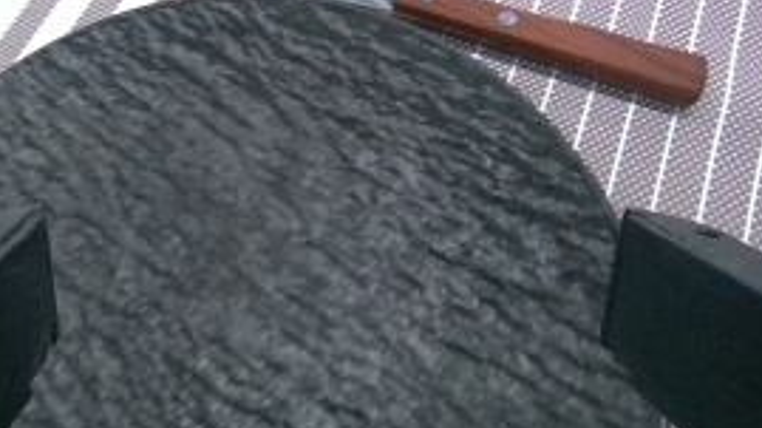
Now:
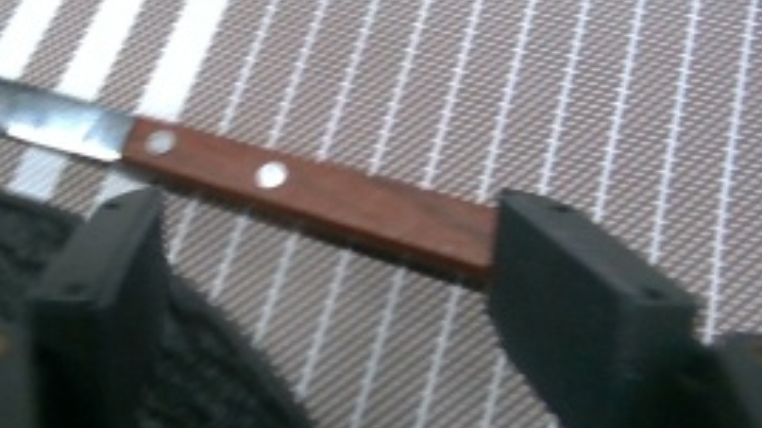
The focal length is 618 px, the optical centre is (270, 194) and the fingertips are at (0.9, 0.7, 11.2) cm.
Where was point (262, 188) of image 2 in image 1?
[501, 26]
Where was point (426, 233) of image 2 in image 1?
[619, 57]
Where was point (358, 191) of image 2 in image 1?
[568, 30]
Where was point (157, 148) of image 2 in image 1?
out of view
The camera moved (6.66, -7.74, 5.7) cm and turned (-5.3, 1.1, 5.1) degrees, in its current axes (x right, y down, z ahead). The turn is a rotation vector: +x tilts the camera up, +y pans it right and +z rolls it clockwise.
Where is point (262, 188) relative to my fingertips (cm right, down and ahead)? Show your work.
Match in image 1: (501, 26)
Lens distortion: small
Corrected for the turn = (501, 26) rotated by (5.3, -1.1, -5.1) degrees = (476, -56)
Disparity in y = -56 - 188 = -244 px
Pixels from centre = -56 - 194 = -250 px
Depth = (focal length * move down - pixels from centre * move ahead) / disparity = (618 * (-7.74) - (-250) * 5.7) / (-244) = (-4783.32 - (-1425)) / (-244) = -3358.32 / (-244) = 13.8 cm
Right of the camera = (x - centre x) * depth / focal length = (262 - 270) * 13.8 / 618 = -0.2 cm
Down from the camera = (y - centre y) * depth / focal length = (188 - 194) * 13.8 / 618 = -0.1 cm
From the fingertips = (right, down, depth) - fingertips = (-0.2, -0.1, 13.8) - (0.9, 0.7, 11.2) = (-1.1, -0.8, 2.6) cm
Is that point where the fingertips would close? no
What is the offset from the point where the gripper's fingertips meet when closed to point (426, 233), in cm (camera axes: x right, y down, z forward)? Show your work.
Match in image 1: (619, 57)
Lens distortion: small
Corrected for the turn = (619, 57) rotated by (5.3, -1.1, -5.1) degrees = (597, -33)
Disparity in y = -33 - 233 = -266 px
Pixels from centre = -33 - 194 = -227 px
Depth = (focal length * move down - pixels from centre * move ahead) / disparity = (618 * (-7.74) - (-227) * 5.7) / (-266) = (-4783.32 - (-1293.9)) / (-266) = -3489.42 / (-266) = 13.1 cm
Right of the camera = (x - centre x) * depth / focal length = (426 - 270) * 13.1 / 618 = 3.3 cm
Down from the camera = (y - centre y) * depth / focal length = (233 - 194) * 13.1 / 618 = 0.8 cm
From the fingertips = (right, down, depth) - fingertips = (3.3, 0.8, 13.1) - (0.9, 0.7, 11.2) = (2.4, 0.1, 1.9) cm
Is that point where the fingertips would close? no
